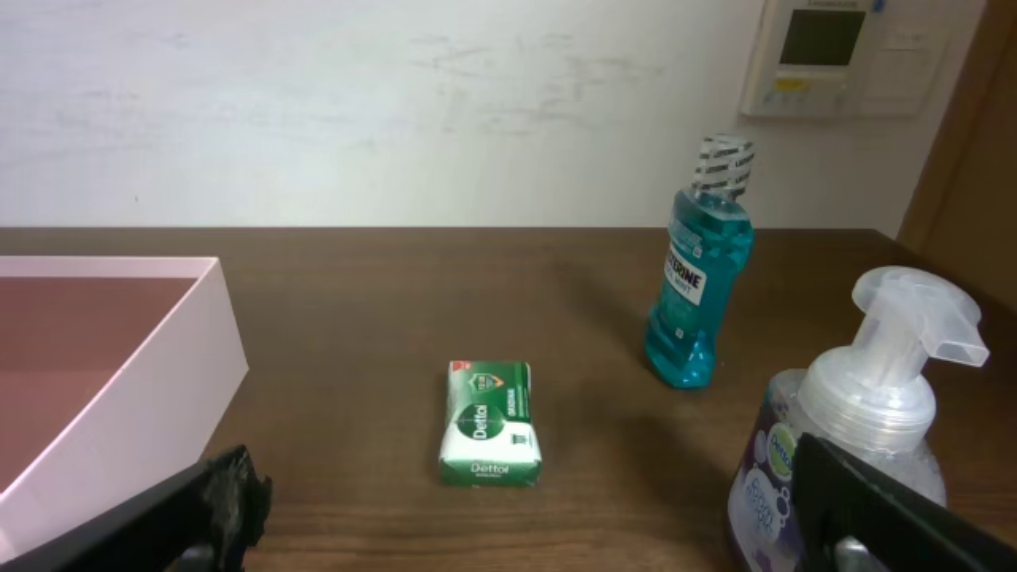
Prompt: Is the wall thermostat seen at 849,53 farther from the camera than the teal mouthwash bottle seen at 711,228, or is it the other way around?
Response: Given the wall thermostat seen at 849,53 and the teal mouthwash bottle seen at 711,228, the farther one from the lens is the wall thermostat.

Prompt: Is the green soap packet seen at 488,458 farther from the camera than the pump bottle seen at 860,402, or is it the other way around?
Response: Given the green soap packet seen at 488,458 and the pump bottle seen at 860,402, the farther one from the lens is the green soap packet.

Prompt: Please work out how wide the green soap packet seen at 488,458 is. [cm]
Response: A grasp on the green soap packet seen at 488,458 requires a jaw opening of about 4.9 centimetres.

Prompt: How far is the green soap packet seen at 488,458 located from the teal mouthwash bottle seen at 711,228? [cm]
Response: The green soap packet seen at 488,458 and the teal mouthwash bottle seen at 711,228 are 19.8 centimetres apart.

